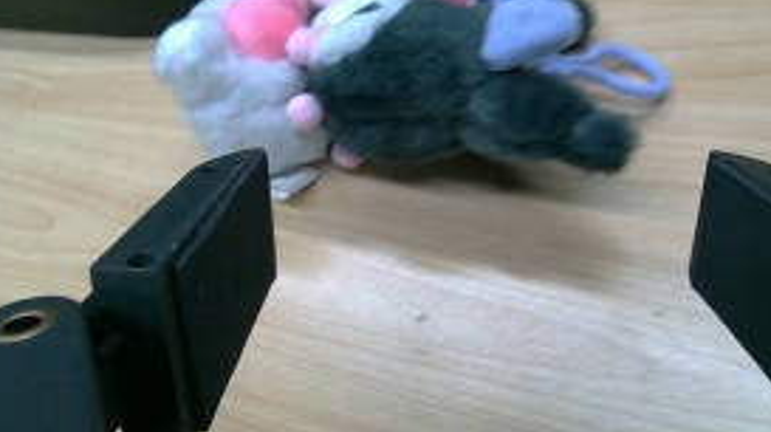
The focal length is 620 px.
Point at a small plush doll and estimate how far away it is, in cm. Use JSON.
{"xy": [221, 60], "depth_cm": 17.0}
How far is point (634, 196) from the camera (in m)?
0.169
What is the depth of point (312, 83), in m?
0.175
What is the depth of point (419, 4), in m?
0.156
